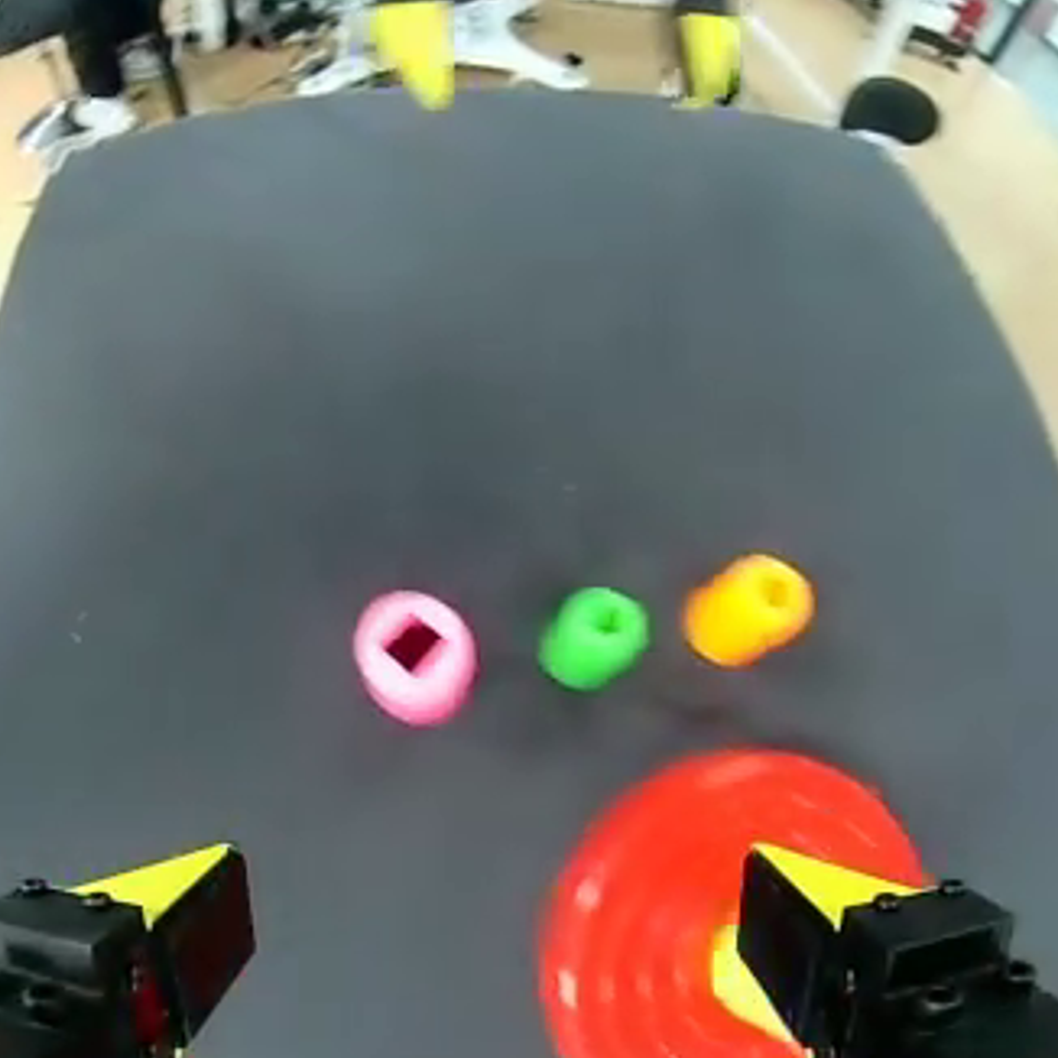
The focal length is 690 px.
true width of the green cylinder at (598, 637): 3.1 cm
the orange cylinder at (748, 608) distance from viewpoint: 24.2 cm
